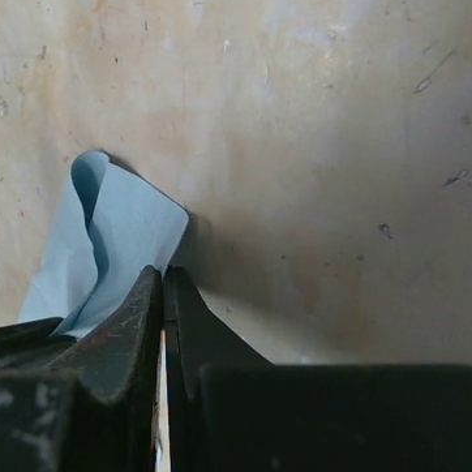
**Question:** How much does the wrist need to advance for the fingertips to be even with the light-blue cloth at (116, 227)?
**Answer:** 2.1cm from the fingertips.

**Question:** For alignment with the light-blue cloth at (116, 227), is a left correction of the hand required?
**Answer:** Yes.

